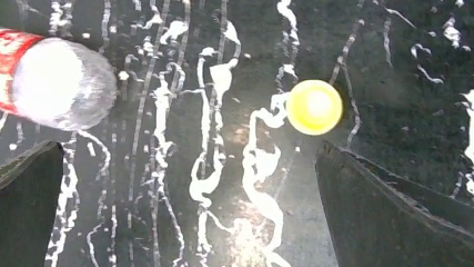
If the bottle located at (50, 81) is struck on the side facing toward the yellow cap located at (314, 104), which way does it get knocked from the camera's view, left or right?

Left.

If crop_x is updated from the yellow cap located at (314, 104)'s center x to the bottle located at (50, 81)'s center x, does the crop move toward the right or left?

Left.

